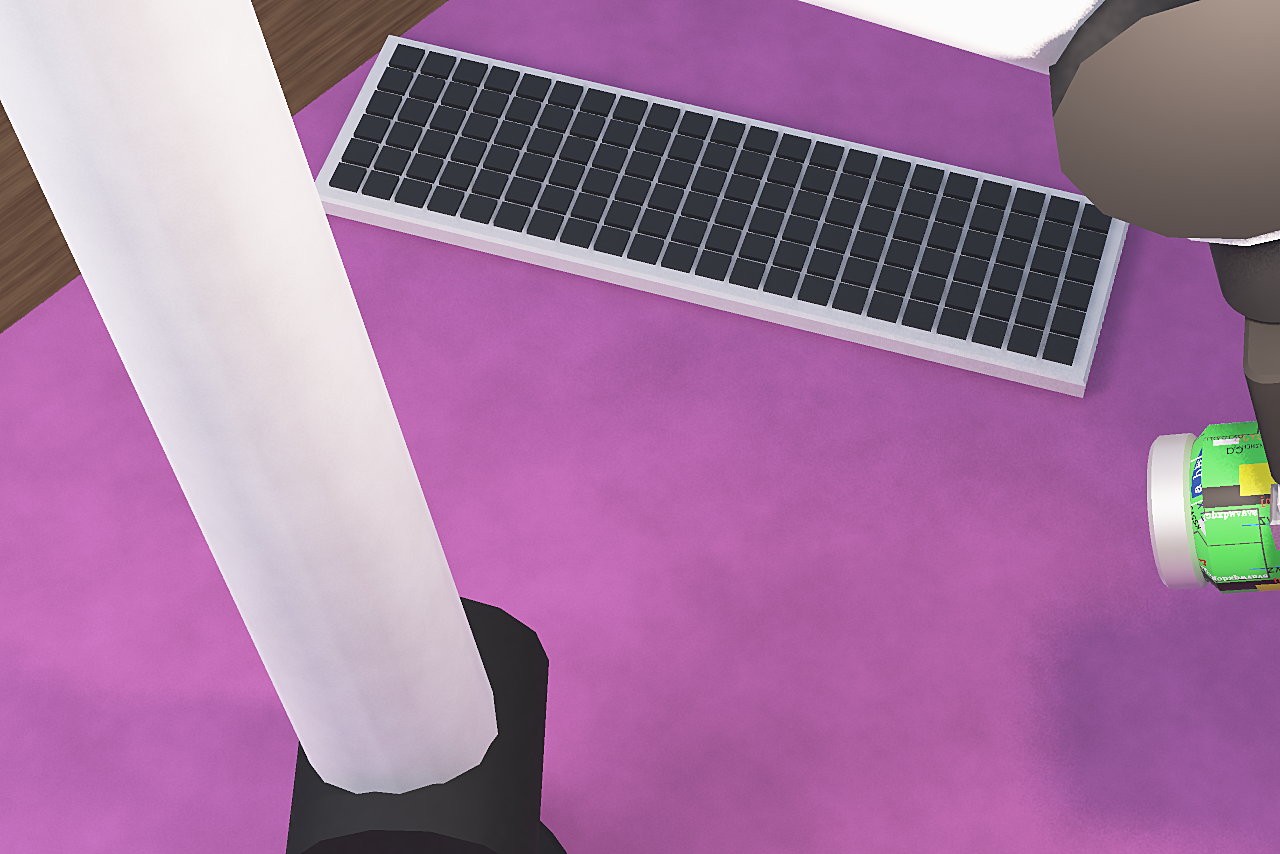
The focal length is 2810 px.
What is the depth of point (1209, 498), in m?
0.97
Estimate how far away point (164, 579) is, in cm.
140.4
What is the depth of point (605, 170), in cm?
155.2
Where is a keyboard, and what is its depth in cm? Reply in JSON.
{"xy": [729, 213], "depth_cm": 153.0}
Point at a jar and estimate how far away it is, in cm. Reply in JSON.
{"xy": [1212, 510], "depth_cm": 97.2}
